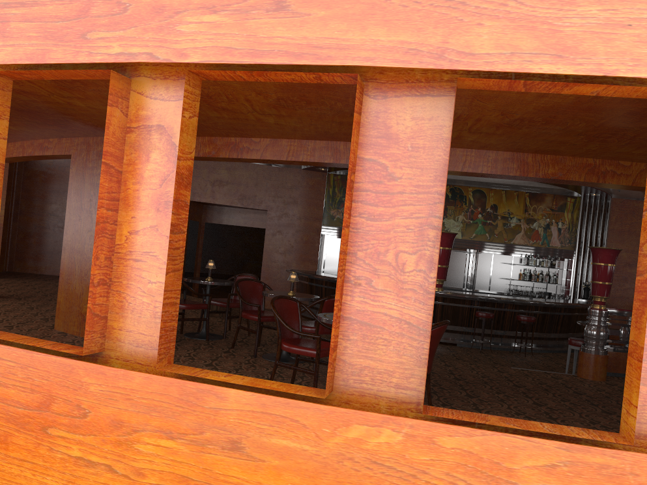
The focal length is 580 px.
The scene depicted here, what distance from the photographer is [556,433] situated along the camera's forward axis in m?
2.37

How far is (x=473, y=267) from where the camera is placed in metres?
14.4

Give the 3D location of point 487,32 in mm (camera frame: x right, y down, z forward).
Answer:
(672, -862, 2389)

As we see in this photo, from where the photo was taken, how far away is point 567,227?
14.2 m

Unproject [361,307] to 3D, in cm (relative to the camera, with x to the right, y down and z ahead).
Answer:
(18, 30, 267)

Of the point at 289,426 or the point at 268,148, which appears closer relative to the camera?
the point at 289,426

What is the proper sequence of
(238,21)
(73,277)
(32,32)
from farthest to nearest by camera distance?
(73,277)
(32,32)
(238,21)

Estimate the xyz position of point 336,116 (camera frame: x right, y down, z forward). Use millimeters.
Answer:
(96, -932, 4278)

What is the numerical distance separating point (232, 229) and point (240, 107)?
22881 millimetres

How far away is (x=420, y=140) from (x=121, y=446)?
2005 mm

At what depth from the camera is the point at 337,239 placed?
583 inches

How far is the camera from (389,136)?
2668 millimetres

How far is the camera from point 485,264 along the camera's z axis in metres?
14.5

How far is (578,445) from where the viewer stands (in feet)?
7.47

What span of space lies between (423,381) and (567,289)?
12.9 meters

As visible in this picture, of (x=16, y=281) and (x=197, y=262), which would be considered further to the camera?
(x=197, y=262)

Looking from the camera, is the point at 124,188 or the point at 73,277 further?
the point at 73,277

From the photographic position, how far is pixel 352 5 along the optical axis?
2500mm

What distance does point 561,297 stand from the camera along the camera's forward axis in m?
14.0

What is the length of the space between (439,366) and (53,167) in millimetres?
10380

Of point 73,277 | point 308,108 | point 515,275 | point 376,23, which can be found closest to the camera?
point 376,23

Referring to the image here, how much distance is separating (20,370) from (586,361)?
635 centimetres

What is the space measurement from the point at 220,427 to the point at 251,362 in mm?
3470
